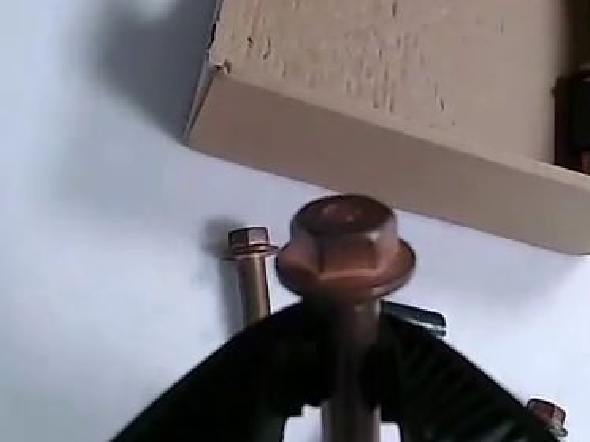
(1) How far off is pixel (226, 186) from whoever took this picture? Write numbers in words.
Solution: two hundred seventy-two millimetres
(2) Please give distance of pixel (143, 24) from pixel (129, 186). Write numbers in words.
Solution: sixty-six millimetres
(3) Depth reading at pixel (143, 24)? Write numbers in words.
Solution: two hundred eighty-two millimetres
